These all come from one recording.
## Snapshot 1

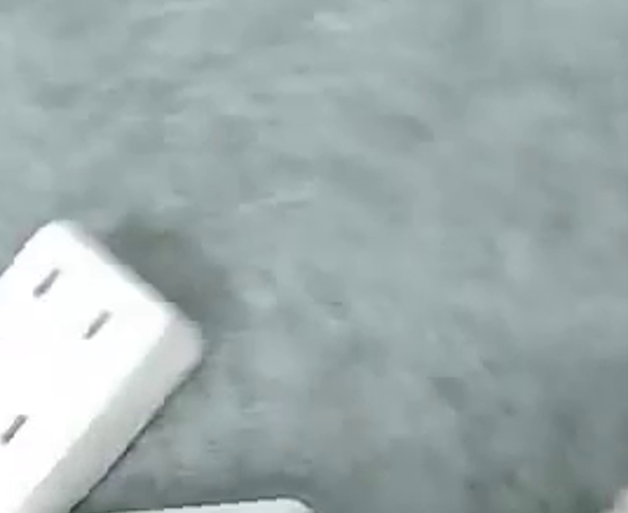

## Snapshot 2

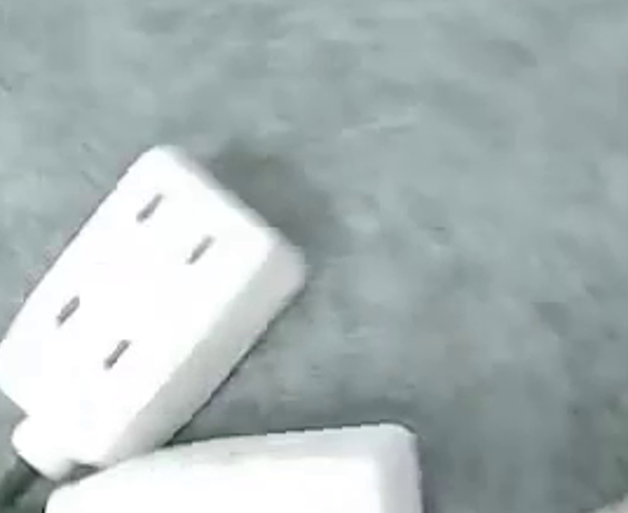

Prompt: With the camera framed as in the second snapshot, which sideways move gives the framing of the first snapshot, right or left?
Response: Right

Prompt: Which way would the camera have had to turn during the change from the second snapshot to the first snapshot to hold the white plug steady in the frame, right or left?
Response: Left

